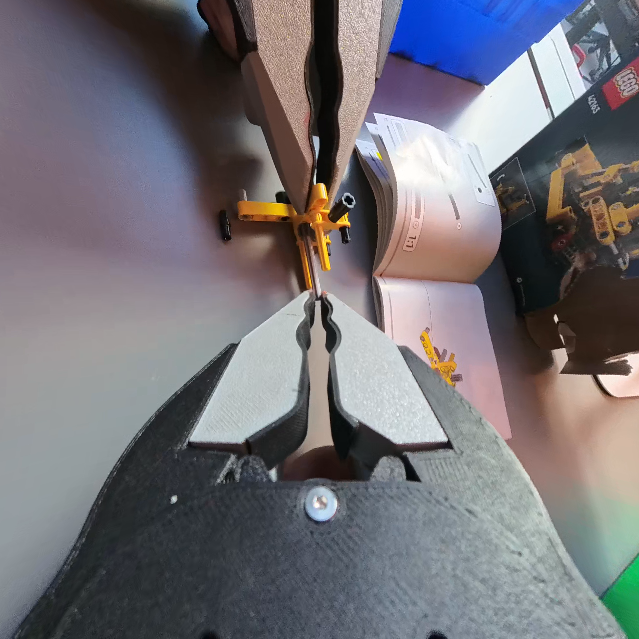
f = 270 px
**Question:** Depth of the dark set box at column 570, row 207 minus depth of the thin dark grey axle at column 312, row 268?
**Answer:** About 4.8cm further away.

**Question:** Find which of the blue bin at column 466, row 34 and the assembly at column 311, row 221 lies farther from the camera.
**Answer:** The blue bin, it's more distant.

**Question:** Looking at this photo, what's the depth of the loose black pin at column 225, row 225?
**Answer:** Approximately 14.7cm.

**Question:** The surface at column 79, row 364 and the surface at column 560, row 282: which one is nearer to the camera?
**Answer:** I'd say the surface at column 79, row 364.

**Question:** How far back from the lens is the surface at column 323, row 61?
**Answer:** Looks like 12.6cm.

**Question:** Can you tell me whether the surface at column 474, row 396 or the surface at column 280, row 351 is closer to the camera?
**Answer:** Closer: the surface at column 280, row 351

